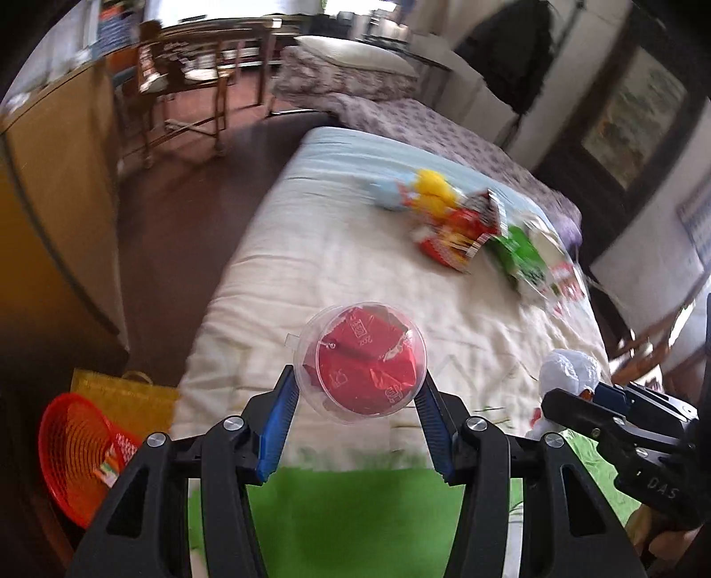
Need the farther of point (154, 294) and point (561, 353) from the camera. Answer in a sentence.
=> Depth comparison of point (154, 294) and point (561, 353): the farther is point (154, 294).
between point (238, 306) and point (376, 144) which is further from camera
Answer in a sentence.
=> Given point (238, 306) and point (376, 144), the farther one from the lens is point (376, 144).
Say the depth of point (440, 135). Answer in cm. Answer in a sentence.
=> From the lens, point (440, 135) is about 112.7 centimeters away.
Can you tell how far point (489, 154) is from the camera? Answer in cm. Answer in a sentence.
=> Judging by eye, point (489, 154) is 108.1 centimeters from the camera.
What is the distance between the camera and point (294, 78)? Answer in cm. Answer in a sentence.
=> The camera is separated from point (294, 78) by 102.4 centimeters.
how far away is point (376, 144) from point (561, 353)
Answer in cm. Answer in a sentence.
=> The actual distance between point (561, 353) and point (376, 144) is close to 38.4 centimeters.
How far is it from point (154, 294) over to point (440, 135)? Answer in cm. Answer in a sentence.
=> A string stretched from point (154, 294) to point (440, 135) would measure 139.0 centimeters.
